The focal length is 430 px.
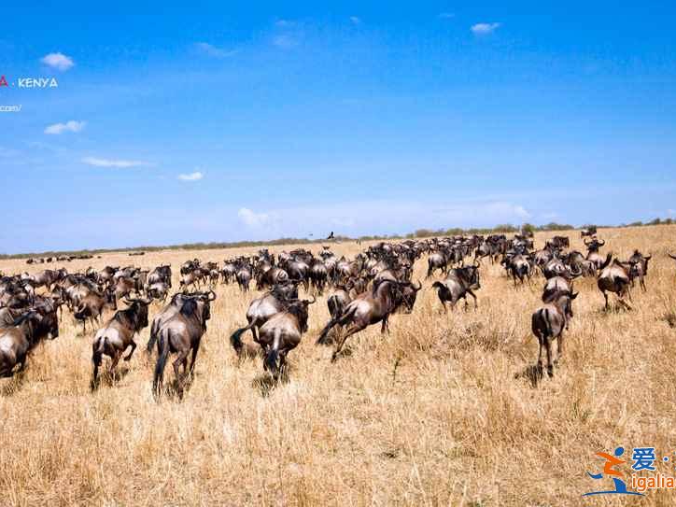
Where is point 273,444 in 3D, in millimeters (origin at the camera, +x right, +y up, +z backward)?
(-836, -2454, -5488)

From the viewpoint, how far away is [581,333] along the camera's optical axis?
947 centimetres

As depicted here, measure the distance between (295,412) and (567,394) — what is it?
3.95m

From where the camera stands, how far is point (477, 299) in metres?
16.4

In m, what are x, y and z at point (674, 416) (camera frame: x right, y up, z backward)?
(4.38, -2.14, -5.89)

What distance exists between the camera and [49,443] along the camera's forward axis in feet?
17.8

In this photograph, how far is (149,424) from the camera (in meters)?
6.01

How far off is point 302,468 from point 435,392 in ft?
9.54

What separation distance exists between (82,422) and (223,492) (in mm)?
3023

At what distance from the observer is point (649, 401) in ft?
20.8

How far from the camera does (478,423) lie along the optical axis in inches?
224

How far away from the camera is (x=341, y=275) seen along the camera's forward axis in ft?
68.2

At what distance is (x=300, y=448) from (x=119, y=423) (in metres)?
2.91

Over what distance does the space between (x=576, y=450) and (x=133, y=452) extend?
17.6ft

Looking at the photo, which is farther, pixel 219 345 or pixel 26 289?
pixel 26 289

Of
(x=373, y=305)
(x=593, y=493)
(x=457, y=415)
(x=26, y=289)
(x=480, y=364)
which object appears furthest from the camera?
(x=26, y=289)

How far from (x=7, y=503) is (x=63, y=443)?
1025 millimetres

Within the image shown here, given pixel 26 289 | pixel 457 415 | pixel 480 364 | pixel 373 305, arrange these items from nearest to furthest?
pixel 457 415 → pixel 480 364 → pixel 373 305 → pixel 26 289

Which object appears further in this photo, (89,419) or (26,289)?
(26,289)

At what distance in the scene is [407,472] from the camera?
4939 millimetres

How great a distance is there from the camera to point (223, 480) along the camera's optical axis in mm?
4874

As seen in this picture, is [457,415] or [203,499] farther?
[457,415]

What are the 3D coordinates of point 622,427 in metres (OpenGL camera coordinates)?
(3.49, -2.15, -5.52)
